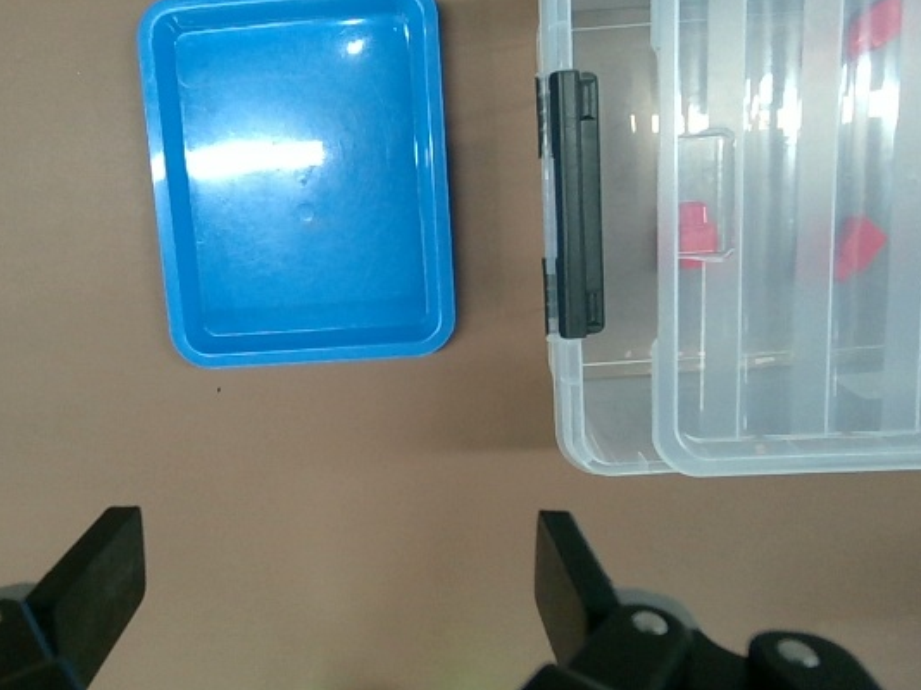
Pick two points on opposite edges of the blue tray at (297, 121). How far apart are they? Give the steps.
Real size ≈ 26.1 cm
Edges: (154, 185), (445, 163)
Size in the image = √((445 − 154)² + (185 − 163)²) = 292 px
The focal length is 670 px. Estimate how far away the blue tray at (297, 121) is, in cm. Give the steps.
Depth = focal length × real size / size in the image = 670 × 26.1 / 292 = 59.9 cm
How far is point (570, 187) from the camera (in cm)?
44.7
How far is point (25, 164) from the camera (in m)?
0.628
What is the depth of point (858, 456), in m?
0.448
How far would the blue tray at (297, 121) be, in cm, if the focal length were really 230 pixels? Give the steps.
Depth = focal length × real size / size in the image = 230 × 26.1 / 292 = 20.6 cm
